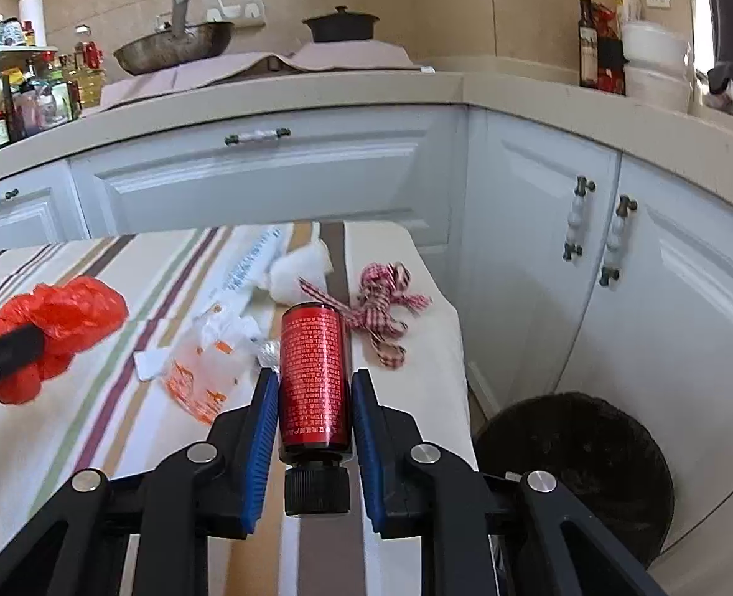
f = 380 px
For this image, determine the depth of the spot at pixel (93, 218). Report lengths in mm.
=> 630 millimeters
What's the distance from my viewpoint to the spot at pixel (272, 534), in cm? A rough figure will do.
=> 15 centimeters
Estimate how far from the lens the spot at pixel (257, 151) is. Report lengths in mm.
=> 656 millimeters
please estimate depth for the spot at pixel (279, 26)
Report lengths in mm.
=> 958 millimeters
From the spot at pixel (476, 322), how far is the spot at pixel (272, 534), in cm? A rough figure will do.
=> 77 centimeters
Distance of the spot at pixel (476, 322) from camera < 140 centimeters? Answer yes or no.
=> yes
